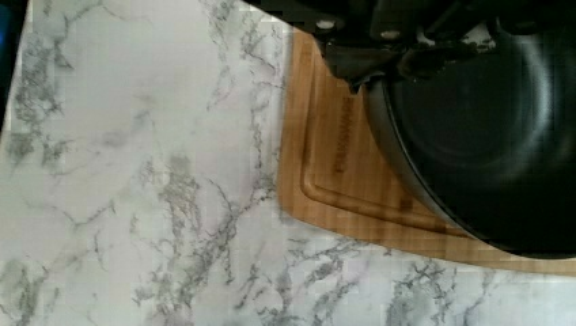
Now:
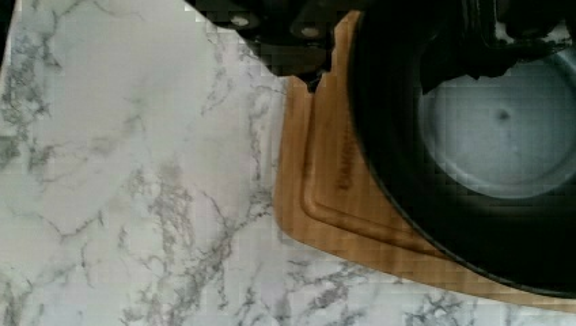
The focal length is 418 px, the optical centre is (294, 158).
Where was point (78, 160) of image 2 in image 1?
[90, 154]
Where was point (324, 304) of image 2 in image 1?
[321, 276]
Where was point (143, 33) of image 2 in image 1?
[150, 36]
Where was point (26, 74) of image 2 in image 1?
[39, 75]
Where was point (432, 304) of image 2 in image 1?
[418, 272]
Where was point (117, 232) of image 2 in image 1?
[129, 219]
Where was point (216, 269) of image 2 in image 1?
[222, 249]
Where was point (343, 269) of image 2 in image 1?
[338, 244]
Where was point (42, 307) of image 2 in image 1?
[57, 291]
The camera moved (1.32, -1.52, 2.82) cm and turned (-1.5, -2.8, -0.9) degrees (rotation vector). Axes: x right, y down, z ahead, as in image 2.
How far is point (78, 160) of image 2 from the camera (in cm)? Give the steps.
In image 1: (90, 154)
Lens distortion: small
Without the rotation = (90, 154) rotated by (1.5, 2.8, 0.9) degrees = (115, 140)
Disparity in x = 115 - 78 = 37 px
Pixels from centre = 115 - 294 = -179 px
Depth = (focal length * move right - pixels from centre * move ahead) / disparity = (418 * 1.32 - (-179) * 2.82) / 37 = (551.76 - (-504.78)) / 37 = 1056.54 / 37 = 28.6 cm
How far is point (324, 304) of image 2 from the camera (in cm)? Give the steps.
In image 1: (321, 276)
Lens distortion: small
Without the rotation = (321, 276) rotated by (1.5, 2.8, 0.9) degrees = (340, 265)
Disparity in y = 265 - 304 = -39 px
Pixels from centre = 265 - 158 = 107 px
Depth = (focal length * move down - pixels from centre * move ahead) / disparity = (418 * (-1.52) - 107 * 2.82) / (-39) = (-635.36 - 301.74) / (-39) = -937.1 / (-39) = 24.0 cm
